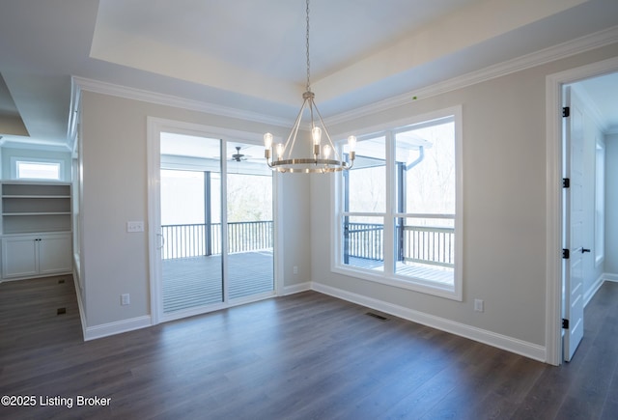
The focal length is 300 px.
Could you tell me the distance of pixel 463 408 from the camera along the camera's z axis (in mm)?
2104

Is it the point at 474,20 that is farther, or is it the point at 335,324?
the point at 335,324

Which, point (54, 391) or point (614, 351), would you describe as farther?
point (614, 351)

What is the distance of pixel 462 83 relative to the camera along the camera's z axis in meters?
3.20

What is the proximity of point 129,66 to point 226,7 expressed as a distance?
116cm

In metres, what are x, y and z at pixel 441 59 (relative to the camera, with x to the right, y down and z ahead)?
(1.23, -1.39, 2.80)

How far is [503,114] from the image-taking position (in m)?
2.94

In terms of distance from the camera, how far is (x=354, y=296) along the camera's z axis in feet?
14.6

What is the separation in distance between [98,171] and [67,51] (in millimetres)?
1206

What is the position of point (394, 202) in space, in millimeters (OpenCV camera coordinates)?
(1139, -103, 4039)

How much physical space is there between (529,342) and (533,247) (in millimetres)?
877

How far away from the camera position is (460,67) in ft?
9.71

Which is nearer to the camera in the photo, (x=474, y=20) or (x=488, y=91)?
(x=474, y=20)

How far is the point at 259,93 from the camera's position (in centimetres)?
379

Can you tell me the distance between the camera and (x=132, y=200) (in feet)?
11.7

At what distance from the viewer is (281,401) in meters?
2.21

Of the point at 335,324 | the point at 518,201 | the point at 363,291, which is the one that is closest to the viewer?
the point at 518,201

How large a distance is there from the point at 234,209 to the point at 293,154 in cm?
133

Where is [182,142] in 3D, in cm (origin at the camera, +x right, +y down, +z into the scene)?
(-168, -90, 404)

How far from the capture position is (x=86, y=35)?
94.4 inches

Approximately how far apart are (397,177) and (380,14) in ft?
6.52

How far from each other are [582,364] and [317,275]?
334cm

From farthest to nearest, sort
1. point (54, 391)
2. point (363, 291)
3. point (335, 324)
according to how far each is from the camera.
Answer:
point (363, 291) → point (335, 324) → point (54, 391)
